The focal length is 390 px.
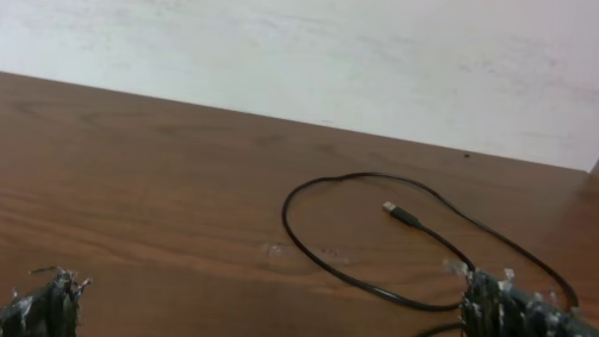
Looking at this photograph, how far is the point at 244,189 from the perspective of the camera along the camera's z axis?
0.429m

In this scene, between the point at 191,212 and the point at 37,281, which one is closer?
the point at 37,281

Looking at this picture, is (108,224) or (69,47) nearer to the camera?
(108,224)

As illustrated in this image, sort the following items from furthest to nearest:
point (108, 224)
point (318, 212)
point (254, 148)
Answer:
point (254, 148)
point (318, 212)
point (108, 224)

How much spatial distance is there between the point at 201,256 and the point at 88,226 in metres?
0.106

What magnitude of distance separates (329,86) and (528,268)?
1.104 ft

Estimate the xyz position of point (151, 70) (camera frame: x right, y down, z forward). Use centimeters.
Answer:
(-22.0, -14.6, 55.7)

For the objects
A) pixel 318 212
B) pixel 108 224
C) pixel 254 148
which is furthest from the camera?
pixel 254 148

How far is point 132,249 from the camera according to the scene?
31.8 centimetres

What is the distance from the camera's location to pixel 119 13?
1.692 ft

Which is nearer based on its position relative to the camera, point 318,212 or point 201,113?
point 318,212

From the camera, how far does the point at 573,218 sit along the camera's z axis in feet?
1.755

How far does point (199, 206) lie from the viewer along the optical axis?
0.387 metres

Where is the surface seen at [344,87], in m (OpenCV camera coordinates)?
(0.065, -0.120, 0.581)

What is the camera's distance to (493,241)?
447mm

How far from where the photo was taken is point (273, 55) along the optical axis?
55.4cm

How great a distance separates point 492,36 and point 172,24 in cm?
44.3

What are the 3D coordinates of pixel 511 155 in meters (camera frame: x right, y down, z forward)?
(0.335, -0.021, 0.647)

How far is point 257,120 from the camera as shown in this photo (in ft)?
1.919

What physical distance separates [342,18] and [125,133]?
32.8 centimetres

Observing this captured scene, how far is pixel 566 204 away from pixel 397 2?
361mm

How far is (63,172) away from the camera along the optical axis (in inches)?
15.12
